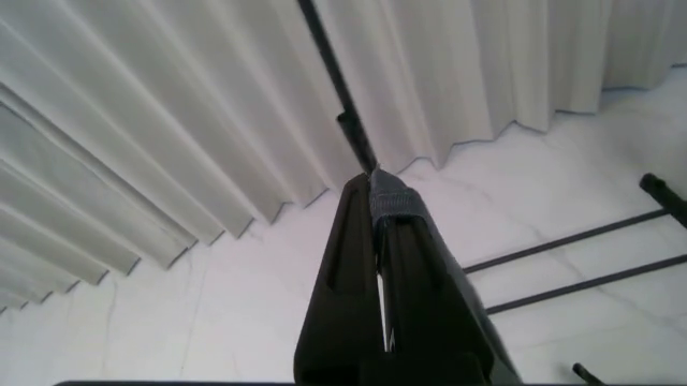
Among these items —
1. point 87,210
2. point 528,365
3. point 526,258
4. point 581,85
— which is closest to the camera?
point 528,365

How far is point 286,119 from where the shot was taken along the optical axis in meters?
1.26

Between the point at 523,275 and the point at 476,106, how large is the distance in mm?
631

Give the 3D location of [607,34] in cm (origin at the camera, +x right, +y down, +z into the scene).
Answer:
(83.6, -50.4, 107.8)

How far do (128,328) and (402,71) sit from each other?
1.55 meters

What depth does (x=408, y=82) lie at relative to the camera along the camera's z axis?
1.18m

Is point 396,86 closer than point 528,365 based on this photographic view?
No

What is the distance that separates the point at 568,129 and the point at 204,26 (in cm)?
130.8

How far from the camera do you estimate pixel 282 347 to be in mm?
1180

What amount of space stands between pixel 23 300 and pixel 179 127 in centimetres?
159.4

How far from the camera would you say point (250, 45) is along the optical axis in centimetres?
106.2

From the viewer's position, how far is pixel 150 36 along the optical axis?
40.70 inches

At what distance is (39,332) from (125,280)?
494mm

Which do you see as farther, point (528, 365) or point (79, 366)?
point (79, 366)

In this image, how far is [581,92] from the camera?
124.2cm

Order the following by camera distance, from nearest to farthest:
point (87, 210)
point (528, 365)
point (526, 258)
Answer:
point (528, 365) < point (526, 258) < point (87, 210)

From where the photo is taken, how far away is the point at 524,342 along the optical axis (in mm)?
914

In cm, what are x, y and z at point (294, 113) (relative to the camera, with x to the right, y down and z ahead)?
(-16.2, -29.2, 123.8)

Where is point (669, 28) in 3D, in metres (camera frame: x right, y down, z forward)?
(1.054, -0.536, 1.107)

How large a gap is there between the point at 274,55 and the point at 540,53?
85.8 cm

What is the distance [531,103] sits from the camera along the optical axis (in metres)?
1.27

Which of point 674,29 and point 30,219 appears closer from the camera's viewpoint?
point 674,29

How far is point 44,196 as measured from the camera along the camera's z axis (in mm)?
1394
